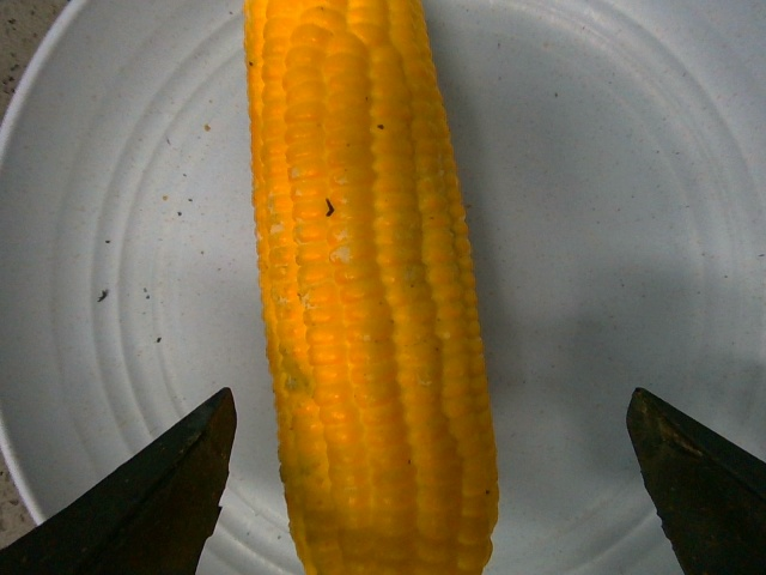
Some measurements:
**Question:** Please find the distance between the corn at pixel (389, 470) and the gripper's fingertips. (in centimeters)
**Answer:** 1.7

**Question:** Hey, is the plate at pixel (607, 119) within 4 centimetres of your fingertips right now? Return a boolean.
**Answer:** false

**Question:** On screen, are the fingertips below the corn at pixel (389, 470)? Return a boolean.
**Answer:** false

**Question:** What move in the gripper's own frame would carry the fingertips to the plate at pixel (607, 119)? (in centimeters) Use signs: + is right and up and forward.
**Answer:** [5.4, 4.6, 6.1]

